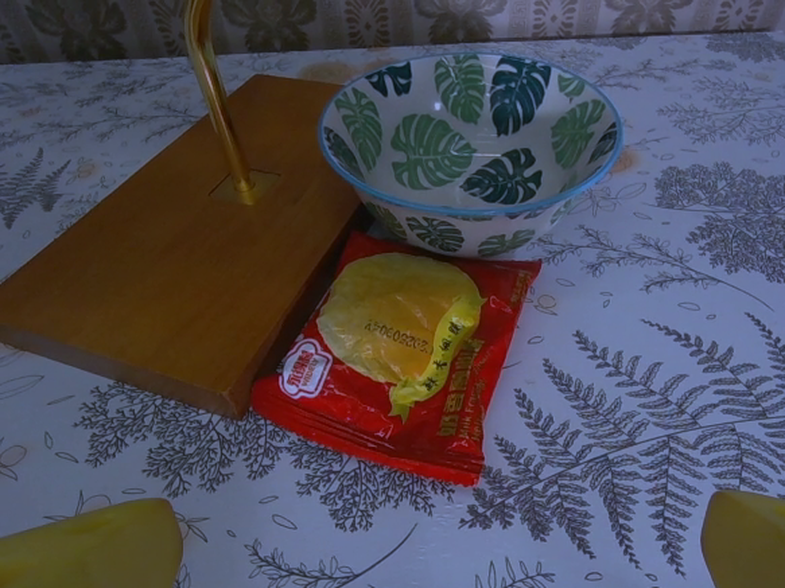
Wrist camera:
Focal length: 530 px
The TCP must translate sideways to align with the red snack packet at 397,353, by 13 mm left.
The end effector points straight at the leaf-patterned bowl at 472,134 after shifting 19 mm right and 45 mm up.
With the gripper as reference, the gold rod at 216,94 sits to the left.
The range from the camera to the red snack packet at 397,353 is 184 mm.
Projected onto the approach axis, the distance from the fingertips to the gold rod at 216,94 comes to 165 mm.
